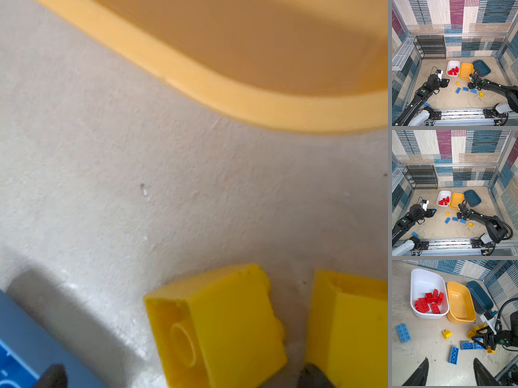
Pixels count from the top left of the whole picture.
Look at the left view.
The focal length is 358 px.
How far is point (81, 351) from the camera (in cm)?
13.8
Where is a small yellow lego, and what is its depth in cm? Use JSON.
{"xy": [215, 334], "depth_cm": 10.3}
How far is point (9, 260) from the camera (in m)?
0.144
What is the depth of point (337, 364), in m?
0.094
